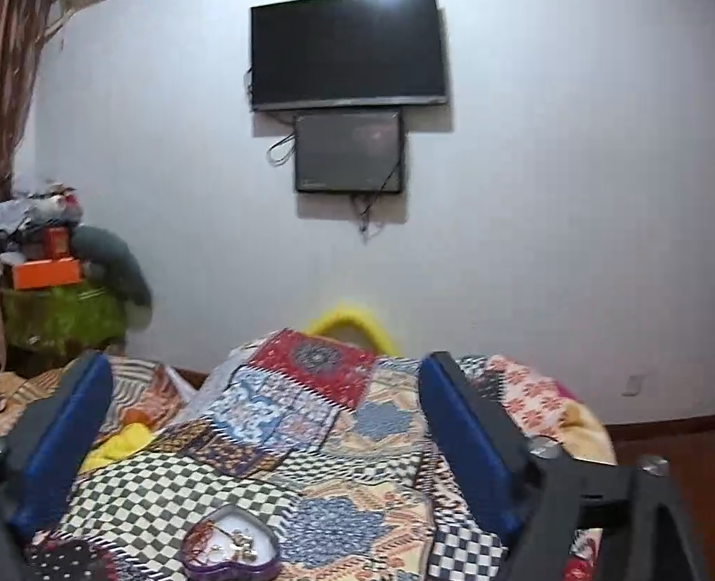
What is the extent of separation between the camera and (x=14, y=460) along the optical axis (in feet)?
0.199

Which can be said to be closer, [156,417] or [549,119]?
[156,417]

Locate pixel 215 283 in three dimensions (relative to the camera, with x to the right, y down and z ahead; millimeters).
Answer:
(-580, -26, 1724)

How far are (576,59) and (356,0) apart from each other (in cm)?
84.5

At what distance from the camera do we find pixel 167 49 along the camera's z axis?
153.9 centimetres

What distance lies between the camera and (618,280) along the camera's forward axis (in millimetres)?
1444

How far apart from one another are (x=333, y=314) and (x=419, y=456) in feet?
3.488

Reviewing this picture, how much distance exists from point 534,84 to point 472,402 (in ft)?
5.183

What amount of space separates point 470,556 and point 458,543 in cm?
2.2

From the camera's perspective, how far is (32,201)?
5.044 feet

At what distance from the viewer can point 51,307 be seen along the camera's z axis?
1.362m

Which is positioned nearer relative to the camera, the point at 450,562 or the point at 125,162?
the point at 450,562

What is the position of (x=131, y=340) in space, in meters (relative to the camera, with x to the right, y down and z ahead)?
(-1.055, 0.261, 1.865)

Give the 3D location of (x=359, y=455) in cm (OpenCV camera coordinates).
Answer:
(1.2, 26.9, 68.2)

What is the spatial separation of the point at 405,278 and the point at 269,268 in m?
0.528

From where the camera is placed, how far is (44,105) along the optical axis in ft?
5.560

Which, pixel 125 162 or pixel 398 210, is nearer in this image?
pixel 398 210

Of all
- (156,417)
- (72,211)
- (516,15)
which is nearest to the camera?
(156,417)

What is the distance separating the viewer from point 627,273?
143.1 centimetres

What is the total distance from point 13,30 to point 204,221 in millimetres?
1470

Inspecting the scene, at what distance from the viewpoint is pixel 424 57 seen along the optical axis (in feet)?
4.400

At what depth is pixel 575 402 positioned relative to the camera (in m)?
0.783

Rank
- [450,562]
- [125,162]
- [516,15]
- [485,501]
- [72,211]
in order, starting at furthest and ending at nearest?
[125,162] > [72,211] > [516,15] > [450,562] > [485,501]
